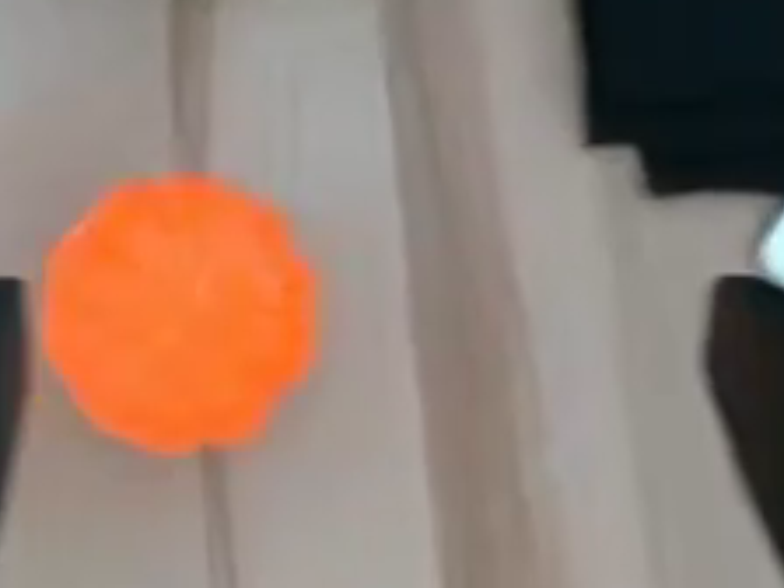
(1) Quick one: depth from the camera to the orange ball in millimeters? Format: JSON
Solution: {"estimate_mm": 199}
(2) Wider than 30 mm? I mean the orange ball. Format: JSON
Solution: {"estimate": true}
